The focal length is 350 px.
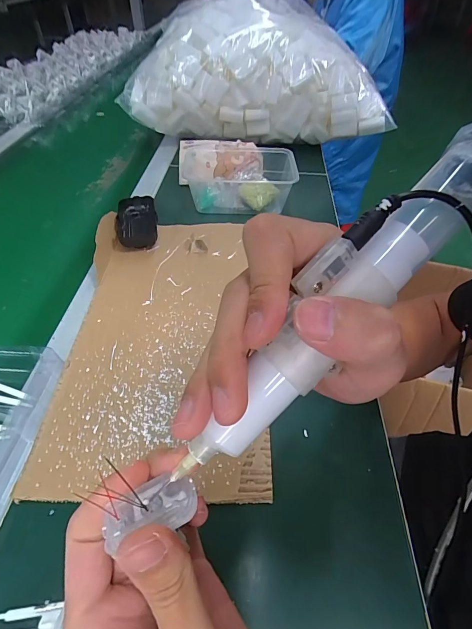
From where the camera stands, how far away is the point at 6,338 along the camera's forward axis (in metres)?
0.681

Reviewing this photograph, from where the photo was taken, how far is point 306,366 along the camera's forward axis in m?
0.134

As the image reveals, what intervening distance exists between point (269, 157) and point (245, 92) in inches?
5.94

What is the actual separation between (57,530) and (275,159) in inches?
22.55

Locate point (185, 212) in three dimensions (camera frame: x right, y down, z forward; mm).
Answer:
(-89, -179, 615)

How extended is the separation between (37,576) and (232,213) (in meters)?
0.473

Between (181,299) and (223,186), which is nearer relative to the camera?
(181,299)

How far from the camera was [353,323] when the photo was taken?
11.7cm

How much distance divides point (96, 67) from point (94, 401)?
125.3cm

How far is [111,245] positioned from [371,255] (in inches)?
15.95

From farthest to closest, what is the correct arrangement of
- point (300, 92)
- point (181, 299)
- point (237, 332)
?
point (300, 92) → point (181, 299) → point (237, 332)

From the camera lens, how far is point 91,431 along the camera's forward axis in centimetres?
30.5

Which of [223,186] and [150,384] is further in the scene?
[223,186]

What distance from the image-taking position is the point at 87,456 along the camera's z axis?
29.1 cm

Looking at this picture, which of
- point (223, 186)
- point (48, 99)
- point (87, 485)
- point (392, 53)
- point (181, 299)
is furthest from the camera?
point (392, 53)

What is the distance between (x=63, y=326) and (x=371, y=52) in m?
1.120

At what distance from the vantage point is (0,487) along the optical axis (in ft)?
0.908

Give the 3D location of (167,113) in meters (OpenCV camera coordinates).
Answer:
(-0.130, -0.383, 0.664)

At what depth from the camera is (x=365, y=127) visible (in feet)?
2.114

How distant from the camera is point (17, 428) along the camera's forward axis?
1.012ft

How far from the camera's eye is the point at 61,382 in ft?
1.101

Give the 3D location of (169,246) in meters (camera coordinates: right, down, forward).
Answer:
(-0.092, -0.094, 0.485)

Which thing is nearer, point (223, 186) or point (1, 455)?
point (1, 455)
